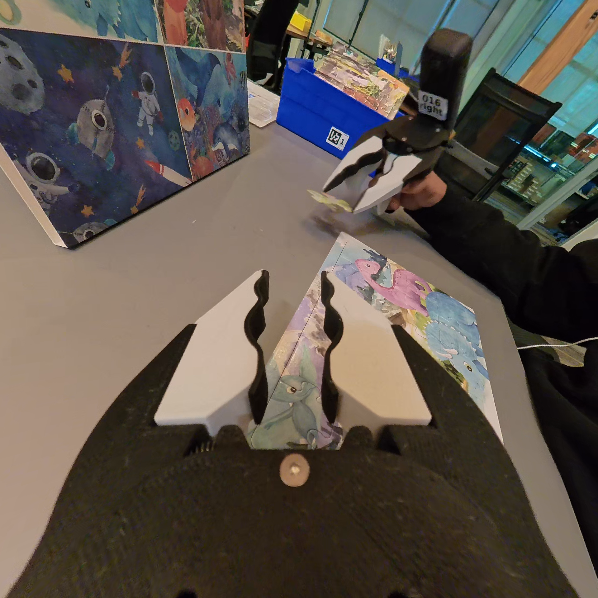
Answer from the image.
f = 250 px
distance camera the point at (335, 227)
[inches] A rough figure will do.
14 inches
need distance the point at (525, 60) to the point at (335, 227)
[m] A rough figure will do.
6.34 metres
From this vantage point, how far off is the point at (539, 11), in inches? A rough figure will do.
149 inches
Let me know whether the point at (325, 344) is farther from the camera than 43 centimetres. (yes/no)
no
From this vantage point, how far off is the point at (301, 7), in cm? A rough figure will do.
438 centimetres
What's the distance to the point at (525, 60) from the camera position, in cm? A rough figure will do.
403 centimetres
